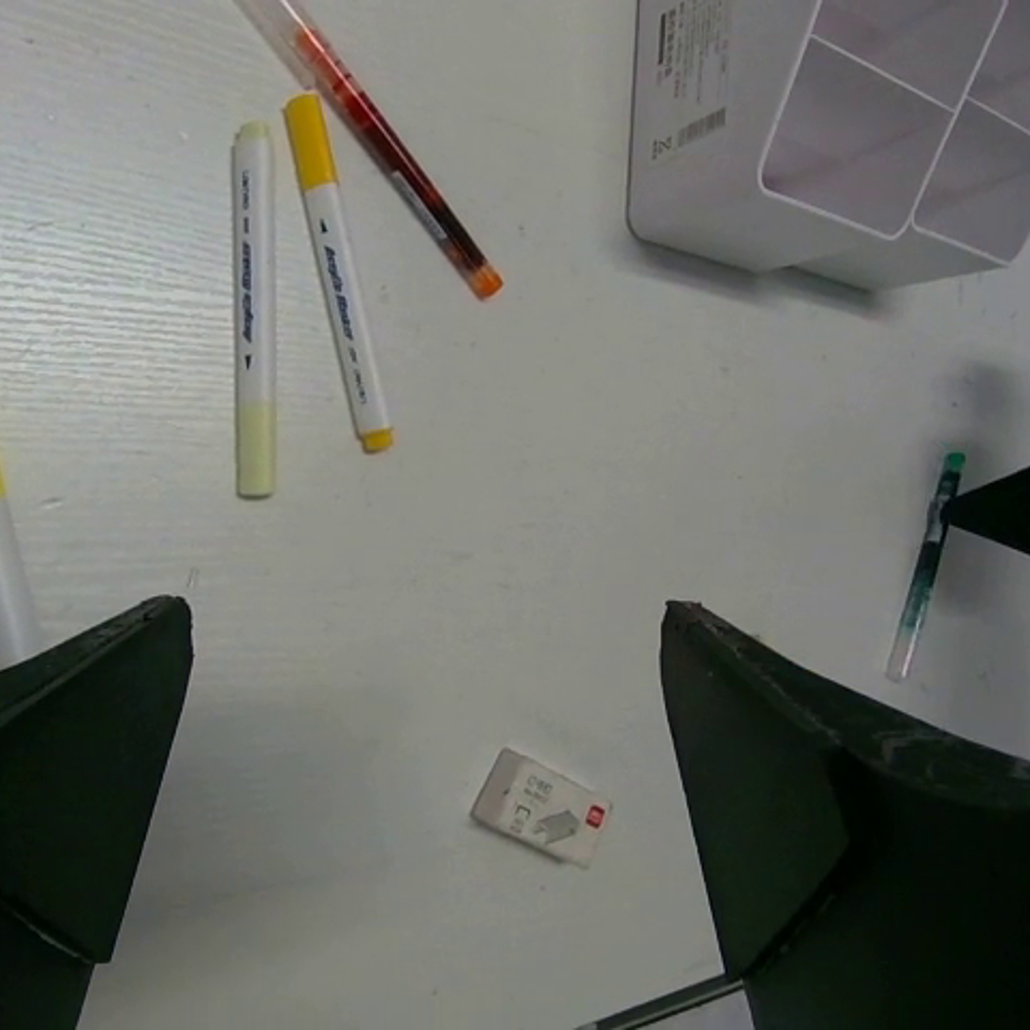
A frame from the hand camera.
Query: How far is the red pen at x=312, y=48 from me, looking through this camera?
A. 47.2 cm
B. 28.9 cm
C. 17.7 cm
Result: B.
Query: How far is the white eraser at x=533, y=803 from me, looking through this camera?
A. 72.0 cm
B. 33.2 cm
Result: B.
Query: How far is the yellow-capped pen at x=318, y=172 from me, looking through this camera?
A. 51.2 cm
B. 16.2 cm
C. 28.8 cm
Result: C.
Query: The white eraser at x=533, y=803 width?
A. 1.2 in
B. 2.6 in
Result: A.
